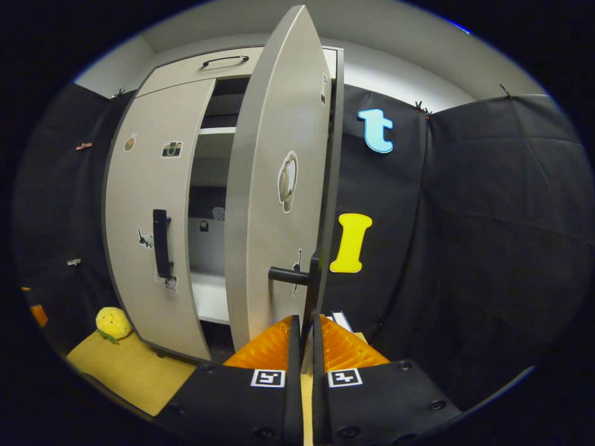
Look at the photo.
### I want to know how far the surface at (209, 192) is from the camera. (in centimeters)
I'd say 59 cm.

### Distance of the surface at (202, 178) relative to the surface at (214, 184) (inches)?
The distance is about 2 in.

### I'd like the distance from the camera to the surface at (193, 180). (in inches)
The surface at (193, 180) sits about 23 in away.

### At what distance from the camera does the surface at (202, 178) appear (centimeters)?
Depth: 58 cm.

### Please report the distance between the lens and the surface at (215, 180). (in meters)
About 0.59 m from the camera.

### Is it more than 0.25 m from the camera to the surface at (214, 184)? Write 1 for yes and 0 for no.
1

